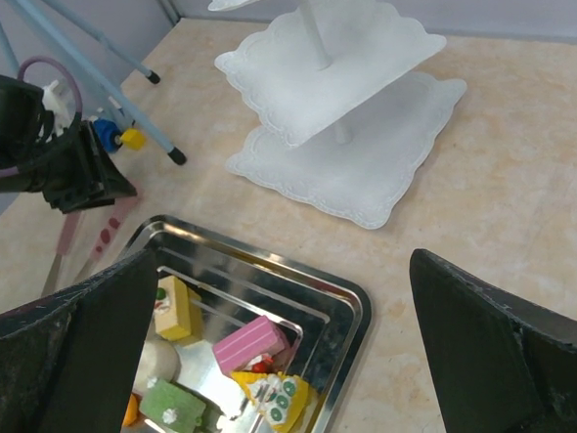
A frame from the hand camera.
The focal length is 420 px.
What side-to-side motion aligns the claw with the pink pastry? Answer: 0.032 m left
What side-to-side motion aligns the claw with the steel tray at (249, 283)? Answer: 0.048 m left
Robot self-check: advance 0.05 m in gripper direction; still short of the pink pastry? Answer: yes
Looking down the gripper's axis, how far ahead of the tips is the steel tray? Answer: approximately 0.165 m
